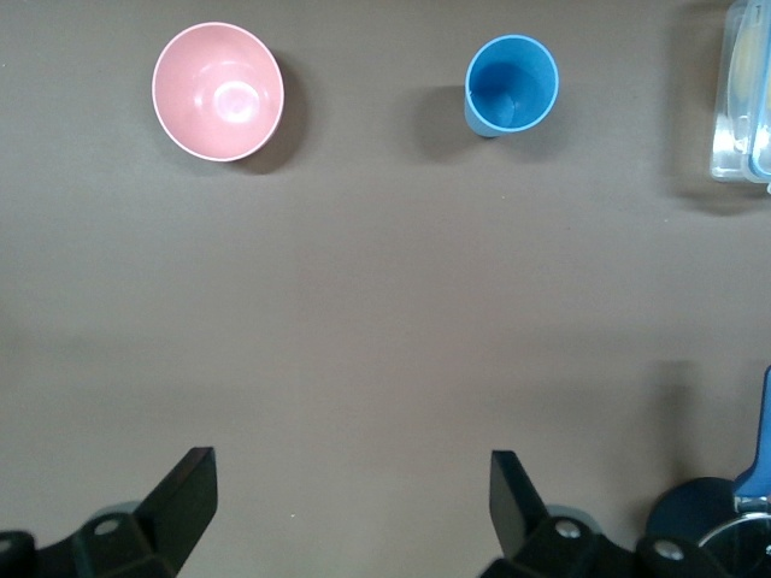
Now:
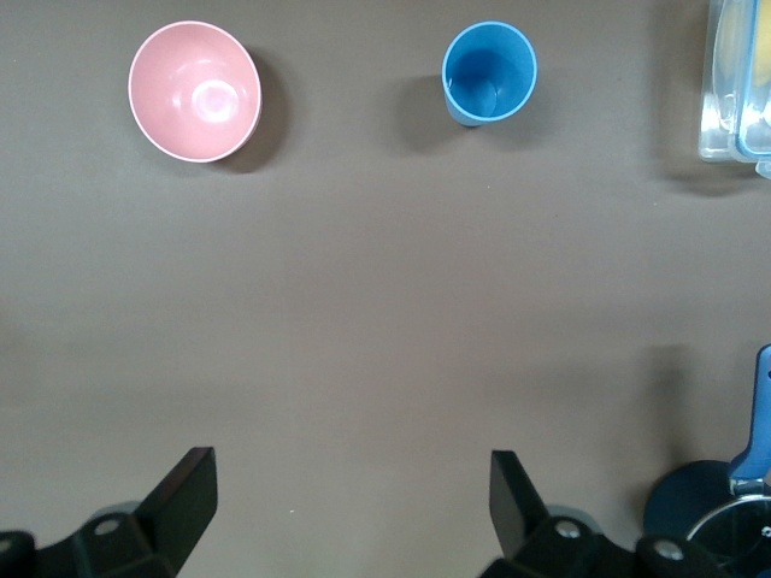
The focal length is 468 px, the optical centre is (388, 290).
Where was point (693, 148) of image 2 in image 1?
[704, 167]
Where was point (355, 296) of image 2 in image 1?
[367, 301]
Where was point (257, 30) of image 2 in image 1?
[281, 34]
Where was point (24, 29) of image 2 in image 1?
[51, 24]
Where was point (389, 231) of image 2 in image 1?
[403, 237]
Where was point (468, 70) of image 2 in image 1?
[488, 82]
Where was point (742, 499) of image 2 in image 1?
[746, 516]
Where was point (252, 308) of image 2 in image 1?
[262, 309]
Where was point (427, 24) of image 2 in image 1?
[448, 36]
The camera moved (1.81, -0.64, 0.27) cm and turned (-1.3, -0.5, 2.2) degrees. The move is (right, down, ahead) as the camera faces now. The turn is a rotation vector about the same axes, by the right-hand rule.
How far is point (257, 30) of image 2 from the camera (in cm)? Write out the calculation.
Same point in image 1: (281, 34)
Lens distortion: small
Corrected for the turn = (281, 34) rotated by (1.3, 0.5, -2.2) degrees = (274, 25)
Disparity in x = 274 − 257 = 17 px
Pixels from centre = 274 − 388 = -114 px
Depth = (focal length × move right − pixels from centre × move ahead) ÷ disparity = (468 × 1.81 − (-114) × 0.27) ÷ 17 = (847.08 − (-30.78)) ÷ 17 = 877.86 ÷ 17 = 51.6 cm
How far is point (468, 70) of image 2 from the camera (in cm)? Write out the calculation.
Same point in image 1: (488, 82)
Lens distortion: small
Corrected for the turn = (488, 82) rotated by (1.3, 0.5, -2.2) degrees = (485, 65)
Disparity in x = 485 − 468 = 17 px
Pixels from centre = 485 − 388 = 97 px
Depth = (focal length × move right − pixels from centre × move ahead) ÷ disparity = (468 × 1.81 − 97 × 0.27) ÷ 17 = (847.08 − 26.19) ÷ 17 = 820.89 ÷ 17 = 48.3 cm
